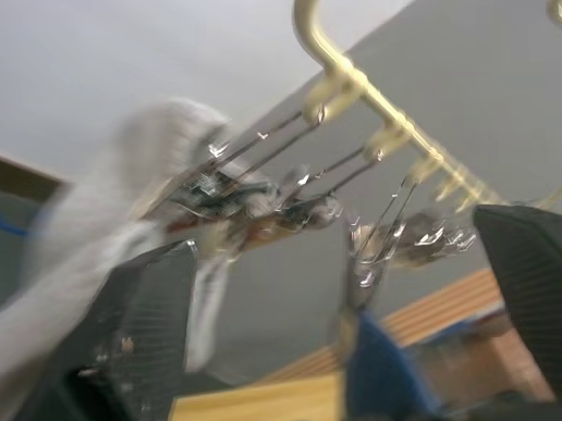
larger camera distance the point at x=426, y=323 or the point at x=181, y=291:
The point at x=426, y=323
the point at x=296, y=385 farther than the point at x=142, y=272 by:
38 cm
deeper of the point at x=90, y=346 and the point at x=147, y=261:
The point at x=147, y=261
